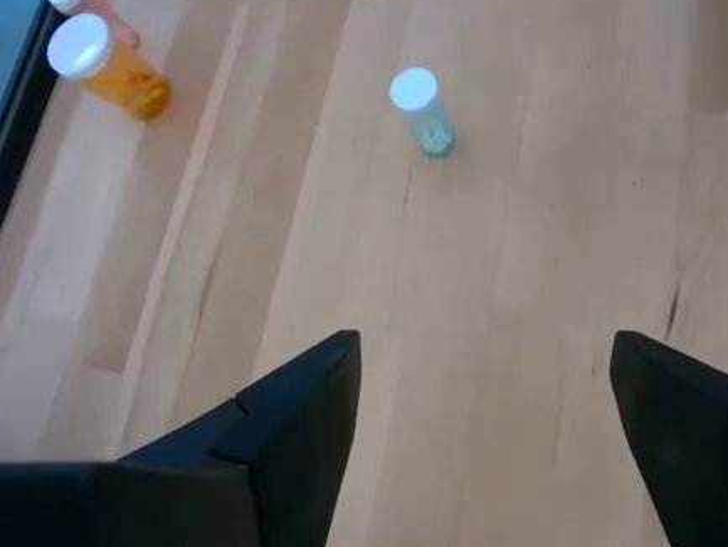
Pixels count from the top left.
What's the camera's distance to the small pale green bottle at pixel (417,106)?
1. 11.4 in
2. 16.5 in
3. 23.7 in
1
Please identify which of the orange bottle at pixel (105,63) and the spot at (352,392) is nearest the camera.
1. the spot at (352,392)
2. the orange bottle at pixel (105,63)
1
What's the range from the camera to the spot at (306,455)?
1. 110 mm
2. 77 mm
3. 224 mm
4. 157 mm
2
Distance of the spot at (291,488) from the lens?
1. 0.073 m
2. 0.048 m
1
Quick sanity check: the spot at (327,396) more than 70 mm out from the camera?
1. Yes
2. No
1
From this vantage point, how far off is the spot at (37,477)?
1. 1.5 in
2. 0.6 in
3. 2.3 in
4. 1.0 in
1
